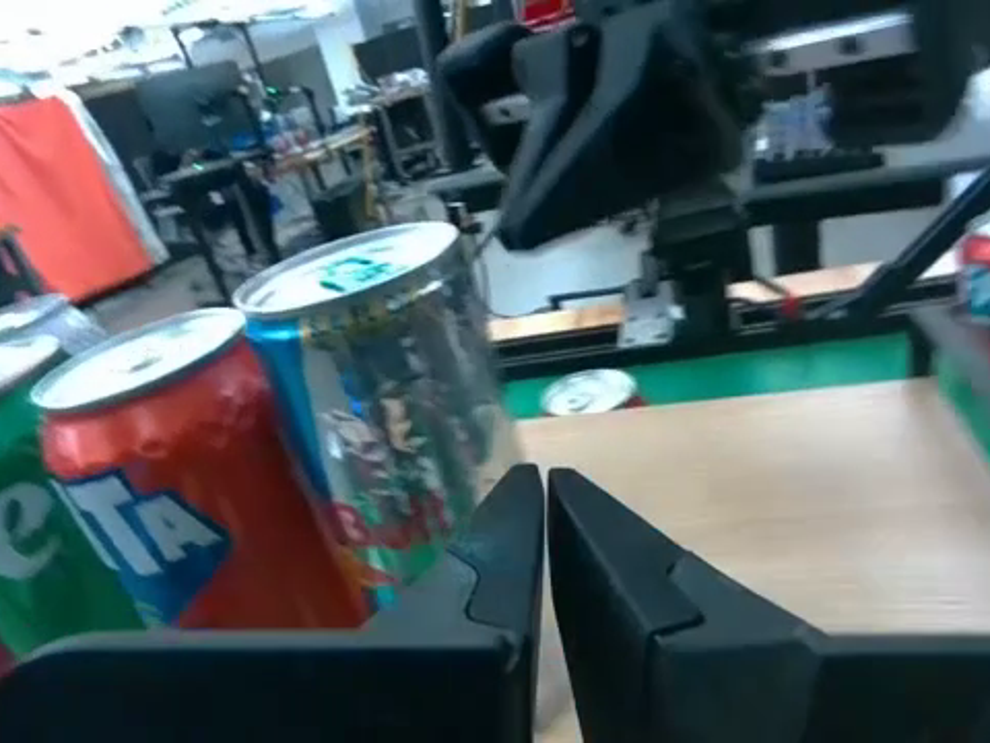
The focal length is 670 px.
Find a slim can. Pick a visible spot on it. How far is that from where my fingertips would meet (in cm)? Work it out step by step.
Where the fingertips would meet: pixel (544, 494), depth ≈ 11.0 cm
Slim can: pixel (364, 310), depth ≈ 13.4 cm
Forward = object depth − fingertip depth = 13.4 − 11.0 = 2.4 cm
Right of the fingertips ≈ -3.4 cm
Down from the fingertips ≈ -3.2 cm
Distance = √(forward² + right² + down²) = √(2.4² + (-3.4)² + (-3.2)²) = 5.2 cm
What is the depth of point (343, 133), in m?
4.877
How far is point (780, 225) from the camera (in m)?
0.917
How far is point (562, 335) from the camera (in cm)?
75.8
